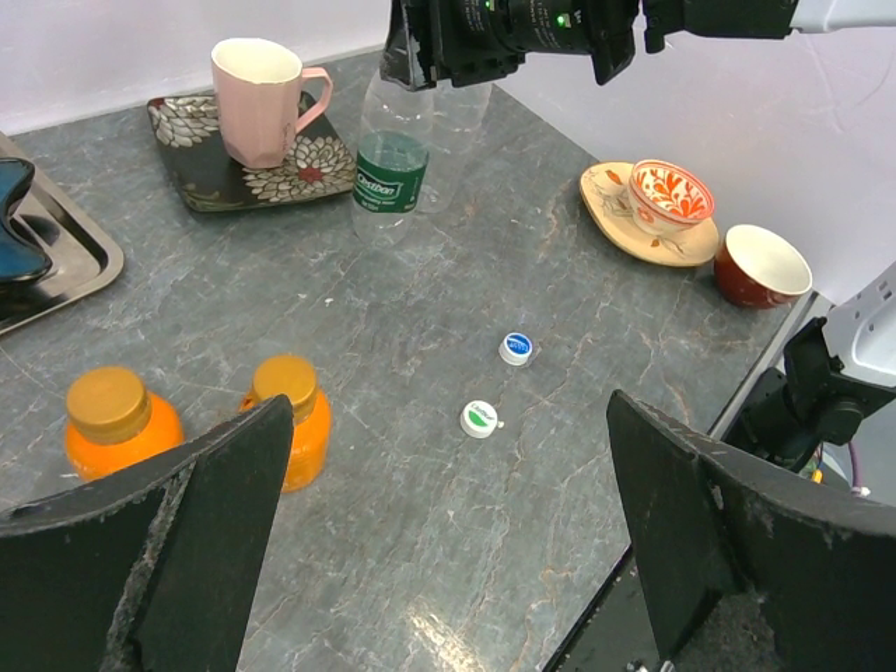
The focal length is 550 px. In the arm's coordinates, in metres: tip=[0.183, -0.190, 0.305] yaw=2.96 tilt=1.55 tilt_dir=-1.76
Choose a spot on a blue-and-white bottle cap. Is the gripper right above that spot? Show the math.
Blue-and-white bottle cap: pixel (518, 349)
Going straight down, the gripper lands at: (350, 624)
Error right in the picture ≈ 0.134 m
Error up in the picture ≈ 0.249 m
Picture right, in the arm's axes = (cos(yaw), sin(yaw)) = (cos(2.96), sin(2.96)) = (-0.984, 0.181)
Picture up, in the arm's axes = (-sin(yaw), cos(yaw)) = (-0.181, -0.984)
Move = error right × picture right + error up × picture up = 0.134 × (-0.984, 0.181) + 0.249 × (-0.181, -0.984) = (-0.177, -0.221) m
Target = tip + move = (0.183, -0.190) + (-0.177, -0.221) = (0.006, -0.411) m
Length of the move = √((-0.177)² + (-0.221)²) = 0.283 m
Lined up (within 0.02 m)? 0.283 ≥ 0.02, so no
